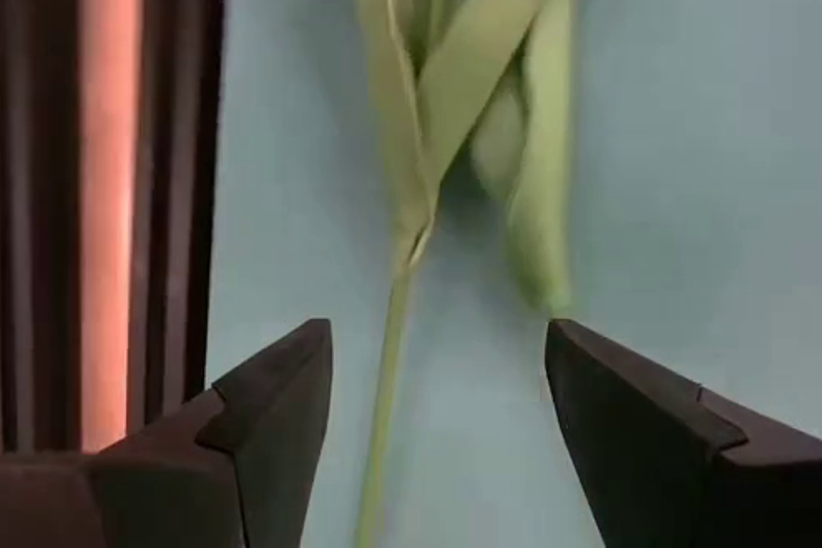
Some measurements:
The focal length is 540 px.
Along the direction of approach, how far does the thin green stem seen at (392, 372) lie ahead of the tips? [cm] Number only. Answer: 3.7
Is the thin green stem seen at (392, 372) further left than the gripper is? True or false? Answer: true
